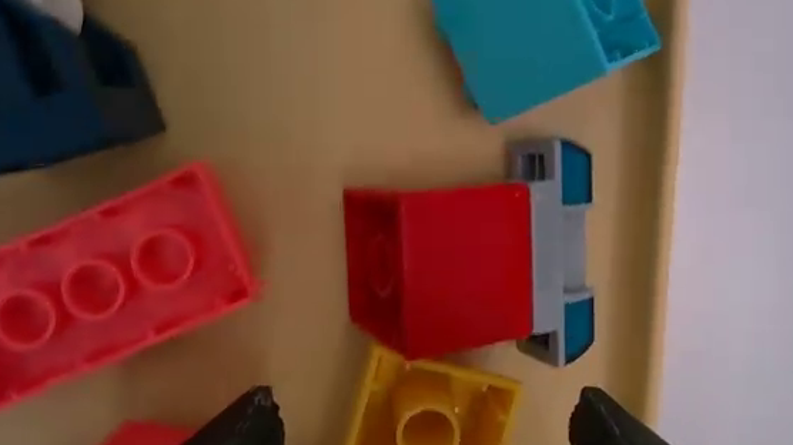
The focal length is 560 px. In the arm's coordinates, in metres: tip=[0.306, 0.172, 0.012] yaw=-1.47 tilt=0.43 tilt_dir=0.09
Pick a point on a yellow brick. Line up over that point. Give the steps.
Yellow brick: pixel (427, 432)
Going straight down, the gripper lands at: (423, 380)
Gap right in the image ≈ 0.000 m
Gap up in the image ≈ -0.012 m
Image right, in the arm's axes = (cos(yaw), sin(yaw)) = (cos(-1.47), sin(-1.47)) = (0.101, -0.995)
Image up, in the arm's axes = (-sin(yaw), cos(yaw)) = (0.995, 0.101)
Move = gap right × image right + gap up × image up = 0.000 × (0.101, -0.995) + (-0.012) × (0.995, 0.101) = (-0.012, -0.001) m
Goal = tip + move = (0.306, 0.172) + (-0.012, -0.001) = (0.294, 0.171) m
Distance to move = √((-0.012)² + (-0.001)²) = 0.012 m
Lined up before the move (within 0.02 m)? 0.012 < 0.02, so yes
